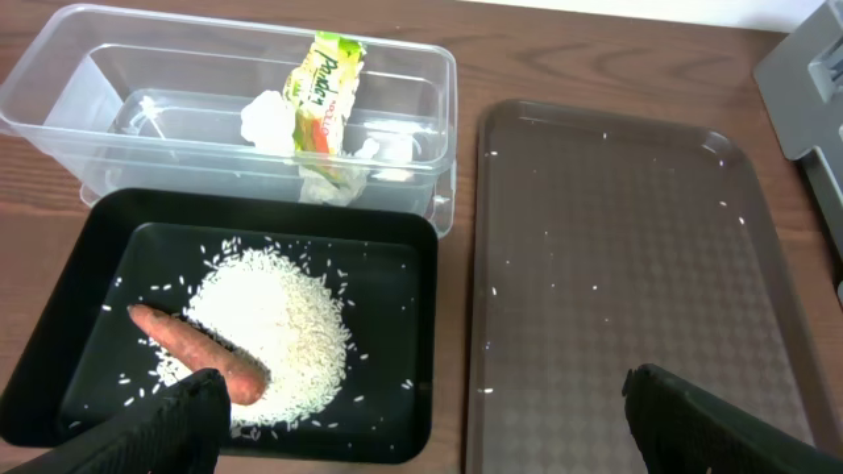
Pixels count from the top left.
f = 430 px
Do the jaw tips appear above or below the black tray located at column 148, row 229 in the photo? In the photo, the jaw tips are below the black tray located at column 148, row 229.
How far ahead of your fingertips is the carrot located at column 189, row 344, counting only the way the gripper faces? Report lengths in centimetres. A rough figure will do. The fingertips would draw level with the carrot located at column 189, row 344 after a forward move of 17 cm.
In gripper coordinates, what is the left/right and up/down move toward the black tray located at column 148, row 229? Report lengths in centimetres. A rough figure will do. The alignment correction needed for the black tray located at column 148, row 229 in the end effector's frame is 24 cm to the left and 8 cm down.
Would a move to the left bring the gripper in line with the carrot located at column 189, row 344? yes
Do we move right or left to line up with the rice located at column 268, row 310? To center on the rice located at column 268, row 310, the arm must translate left.
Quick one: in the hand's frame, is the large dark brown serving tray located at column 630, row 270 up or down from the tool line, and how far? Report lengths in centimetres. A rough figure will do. For the arm to point straight at the large dark brown serving tray located at column 630, row 270, its up/down shift in the tool frame is 13 cm down.
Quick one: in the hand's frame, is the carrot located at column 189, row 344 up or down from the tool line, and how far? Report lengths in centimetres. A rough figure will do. In the end effector's frame, the vertical correction needed to align with the carrot located at column 189, row 344 is 13 cm down.
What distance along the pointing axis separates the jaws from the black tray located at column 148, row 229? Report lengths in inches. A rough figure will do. Depth-wise, along the approach, the black tray located at column 148, row 229 lies in front of the fingers by 10 in.
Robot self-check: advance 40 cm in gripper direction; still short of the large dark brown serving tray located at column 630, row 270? no
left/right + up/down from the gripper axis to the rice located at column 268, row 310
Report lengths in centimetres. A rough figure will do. The in-plane displacement from the gripper axis to the rice located at column 268, row 310 amounts to 13 cm to the left and 13 cm down.
